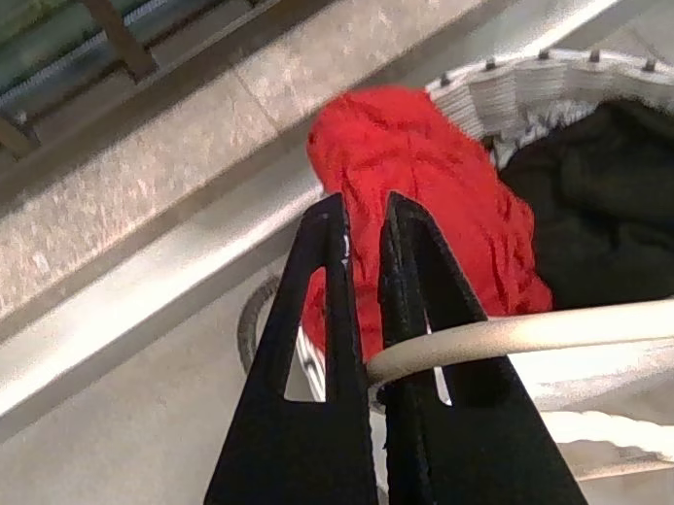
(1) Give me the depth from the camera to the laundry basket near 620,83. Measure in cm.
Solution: 50.6 cm
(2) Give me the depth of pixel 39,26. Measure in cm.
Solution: 50.4 cm
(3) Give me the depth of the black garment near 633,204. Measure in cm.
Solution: 47.1 cm
